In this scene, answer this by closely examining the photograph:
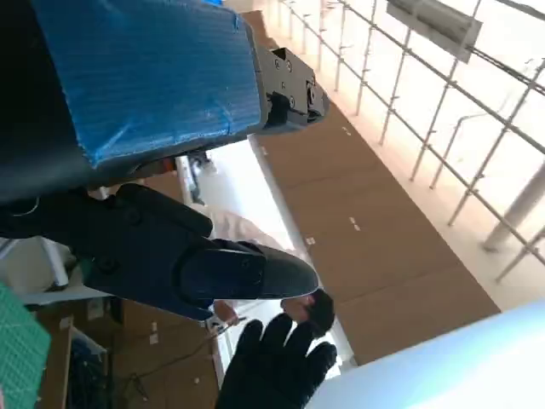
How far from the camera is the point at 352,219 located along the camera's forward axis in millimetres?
2307

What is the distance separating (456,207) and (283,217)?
140.5 centimetres

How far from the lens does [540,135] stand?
2.172 metres

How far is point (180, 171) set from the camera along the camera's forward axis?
2751 mm

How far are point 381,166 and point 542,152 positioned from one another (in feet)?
3.330

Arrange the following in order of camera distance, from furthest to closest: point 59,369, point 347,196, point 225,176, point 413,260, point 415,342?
point 225,176 → point 347,196 → point 413,260 → point 415,342 → point 59,369

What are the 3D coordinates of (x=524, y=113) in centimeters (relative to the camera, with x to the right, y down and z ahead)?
(170.9, -62.5, 222.7)

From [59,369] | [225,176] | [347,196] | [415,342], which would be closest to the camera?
[59,369]

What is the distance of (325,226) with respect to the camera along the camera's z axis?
2.297m

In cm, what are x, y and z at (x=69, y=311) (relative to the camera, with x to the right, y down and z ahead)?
(-93.1, 48.3, 152.3)

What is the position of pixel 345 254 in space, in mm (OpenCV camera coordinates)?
(471, 305, 2132)

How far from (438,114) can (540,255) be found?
1.317 metres

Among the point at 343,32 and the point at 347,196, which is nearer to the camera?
the point at 347,196

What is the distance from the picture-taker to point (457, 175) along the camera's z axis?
2.713 meters

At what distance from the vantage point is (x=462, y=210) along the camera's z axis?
2.662 meters

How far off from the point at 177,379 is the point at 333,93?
330.4 cm

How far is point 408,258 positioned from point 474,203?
1.074 meters

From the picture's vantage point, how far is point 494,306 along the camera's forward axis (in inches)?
72.08

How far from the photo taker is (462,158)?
8.899ft

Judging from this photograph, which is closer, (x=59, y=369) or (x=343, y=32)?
(x=59, y=369)

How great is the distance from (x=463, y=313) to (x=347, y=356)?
26.86 inches

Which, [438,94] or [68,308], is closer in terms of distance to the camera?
[68,308]

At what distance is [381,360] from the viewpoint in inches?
39.08
